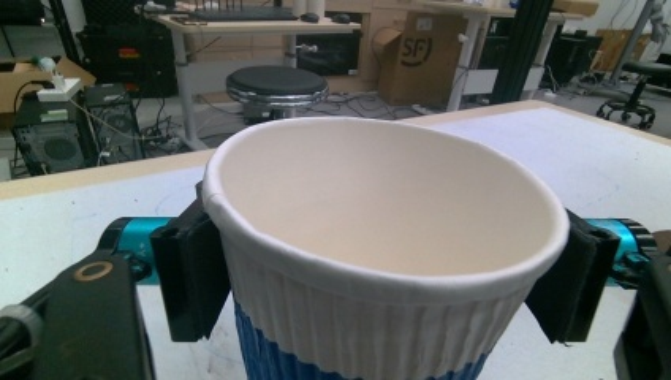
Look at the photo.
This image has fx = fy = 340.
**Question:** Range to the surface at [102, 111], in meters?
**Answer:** 1.37 meters

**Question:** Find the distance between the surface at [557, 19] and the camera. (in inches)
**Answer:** 85 inches

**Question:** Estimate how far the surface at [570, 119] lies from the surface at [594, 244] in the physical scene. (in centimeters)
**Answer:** 57 centimeters

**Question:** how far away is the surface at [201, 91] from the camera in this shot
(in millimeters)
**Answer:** 1722 millimeters

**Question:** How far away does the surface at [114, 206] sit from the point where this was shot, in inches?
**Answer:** 10 inches

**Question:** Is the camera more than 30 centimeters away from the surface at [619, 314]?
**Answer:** No

